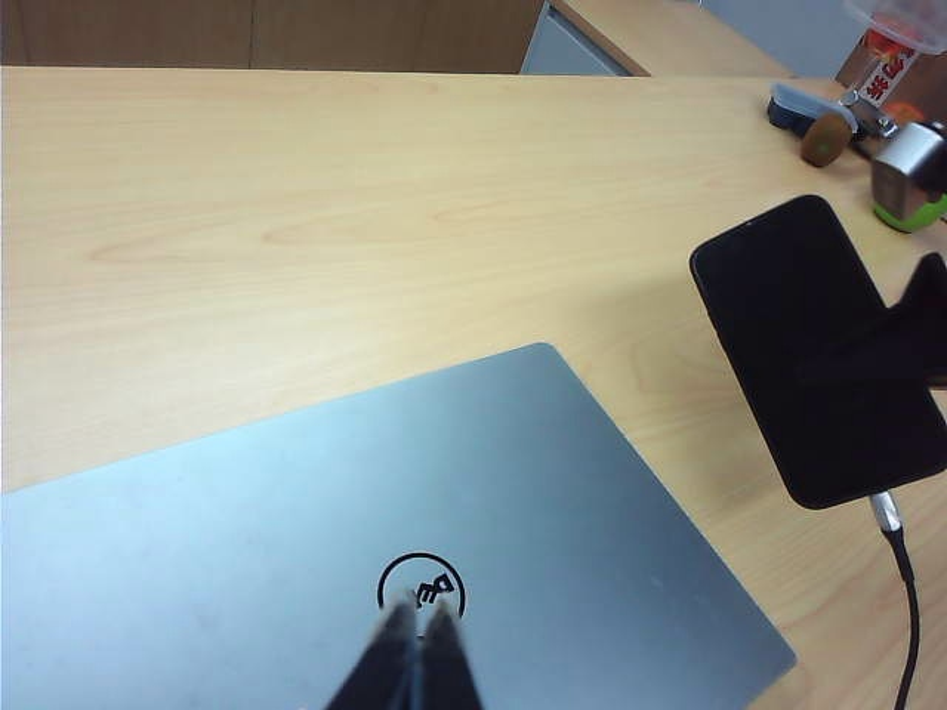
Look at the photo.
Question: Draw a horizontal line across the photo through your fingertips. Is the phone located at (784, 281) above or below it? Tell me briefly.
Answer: The phone located at (784, 281) appears above the fingertips in the photo.

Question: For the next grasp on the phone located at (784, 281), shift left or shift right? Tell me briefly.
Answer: Measured against the claw, the phone lies right.

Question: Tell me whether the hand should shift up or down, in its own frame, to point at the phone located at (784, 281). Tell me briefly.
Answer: Shift down.

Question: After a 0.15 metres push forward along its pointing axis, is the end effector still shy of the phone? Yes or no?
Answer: yes

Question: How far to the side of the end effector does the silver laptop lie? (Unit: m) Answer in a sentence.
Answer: Centering the tool tip on the silver laptop calls for a sideways translation of 0.105 metres to the left.

